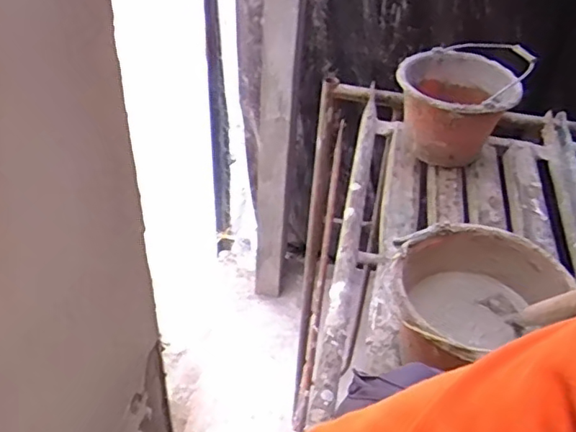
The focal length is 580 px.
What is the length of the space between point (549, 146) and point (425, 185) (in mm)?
404

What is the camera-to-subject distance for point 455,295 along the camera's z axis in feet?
3.048

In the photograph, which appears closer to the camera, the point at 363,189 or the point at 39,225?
the point at 39,225

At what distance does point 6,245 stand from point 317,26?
96.64 inches

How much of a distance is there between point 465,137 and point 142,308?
32.01 inches

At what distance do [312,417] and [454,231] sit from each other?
366mm

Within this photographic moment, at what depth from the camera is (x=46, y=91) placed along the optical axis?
54.0 centimetres

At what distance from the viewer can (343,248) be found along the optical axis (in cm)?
115.3

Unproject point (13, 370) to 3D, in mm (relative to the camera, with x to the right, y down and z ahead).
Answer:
(-257, 145, 553)

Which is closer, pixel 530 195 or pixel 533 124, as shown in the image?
pixel 530 195

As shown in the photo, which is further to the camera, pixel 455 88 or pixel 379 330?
pixel 455 88

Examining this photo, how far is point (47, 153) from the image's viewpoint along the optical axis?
553mm

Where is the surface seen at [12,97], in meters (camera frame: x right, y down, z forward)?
(-0.226, -0.098, 0.486)

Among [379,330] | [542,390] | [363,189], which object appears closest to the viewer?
[542,390]

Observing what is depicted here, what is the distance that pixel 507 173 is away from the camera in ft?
4.471

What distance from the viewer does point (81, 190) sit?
2.084 feet

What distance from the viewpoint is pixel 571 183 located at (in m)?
1.345

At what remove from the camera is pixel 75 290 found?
2.182ft

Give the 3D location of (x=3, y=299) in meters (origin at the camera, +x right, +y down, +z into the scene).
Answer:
(-0.246, 0.072, 0.512)

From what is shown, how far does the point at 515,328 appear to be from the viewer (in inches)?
34.46

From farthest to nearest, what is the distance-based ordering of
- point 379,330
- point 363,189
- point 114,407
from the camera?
point 363,189 → point 379,330 → point 114,407

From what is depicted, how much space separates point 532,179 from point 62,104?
1117mm

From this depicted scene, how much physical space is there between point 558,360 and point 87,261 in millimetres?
571
